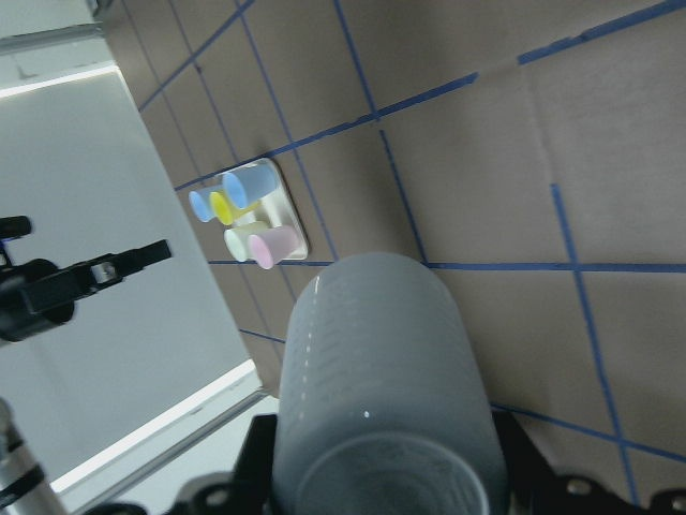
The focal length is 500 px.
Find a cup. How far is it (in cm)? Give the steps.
Pixel: (272, 246)
Edges: (251, 254), (298, 240)
Size in pixels = √((298 − 251)² + (254 − 240)²) = 49 px
Actual size ≈ 10.2 cm
Distance from the camera = focal length × actual size / size in pixels = 500 × 10.2 / 49 = 104.1 cm
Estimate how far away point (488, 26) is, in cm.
53.1
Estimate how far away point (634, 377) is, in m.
0.590
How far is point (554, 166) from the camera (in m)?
0.546
